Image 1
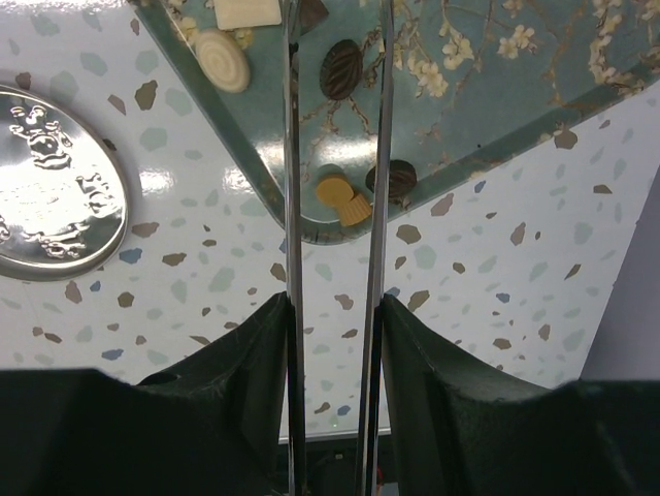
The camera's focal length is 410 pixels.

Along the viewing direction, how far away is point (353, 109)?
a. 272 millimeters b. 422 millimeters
a.
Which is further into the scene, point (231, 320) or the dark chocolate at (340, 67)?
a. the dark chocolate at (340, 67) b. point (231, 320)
b.
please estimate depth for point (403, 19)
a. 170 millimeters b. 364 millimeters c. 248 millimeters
c.
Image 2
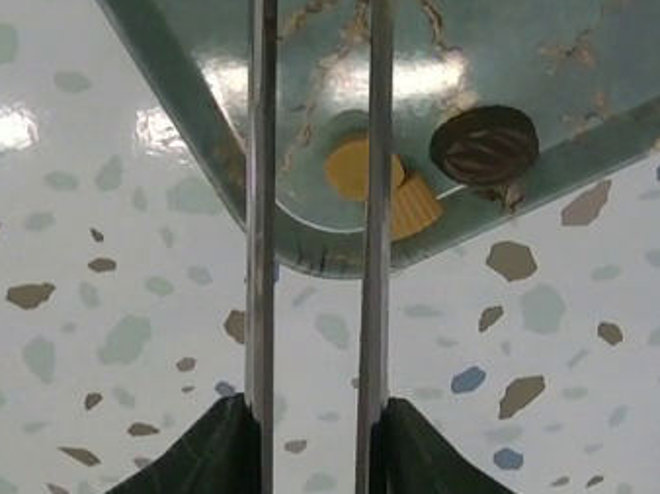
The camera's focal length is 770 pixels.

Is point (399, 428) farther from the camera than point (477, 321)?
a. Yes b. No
b.
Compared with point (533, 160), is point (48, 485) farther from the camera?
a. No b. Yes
b.
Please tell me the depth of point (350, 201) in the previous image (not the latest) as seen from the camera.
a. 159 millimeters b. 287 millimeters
b.
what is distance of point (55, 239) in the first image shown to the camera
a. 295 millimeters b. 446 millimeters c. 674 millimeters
a.
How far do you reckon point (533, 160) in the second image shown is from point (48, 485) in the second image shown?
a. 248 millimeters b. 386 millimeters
a.
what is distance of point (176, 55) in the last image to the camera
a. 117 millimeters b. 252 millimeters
b.
